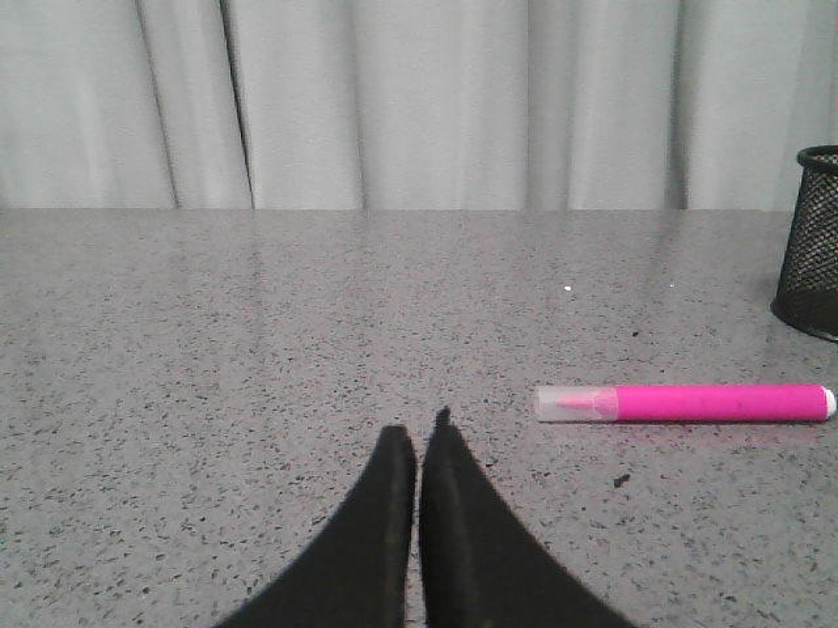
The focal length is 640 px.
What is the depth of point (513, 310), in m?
0.40
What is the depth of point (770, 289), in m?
0.43
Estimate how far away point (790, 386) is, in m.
0.29
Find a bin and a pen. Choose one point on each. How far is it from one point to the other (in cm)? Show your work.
Bin: pixel (811, 244), depth ≈ 36.5 cm
Pen: pixel (684, 404), depth ≈ 28.4 cm
Gap across the image ≈ 12.8 cm
Depth gap = 36.5 - 28.4 = 8.1 cm
Straight-line distance = √(gap across the image² + depth gap²) = √(12.8² + 8.1²) = 15.1 cm
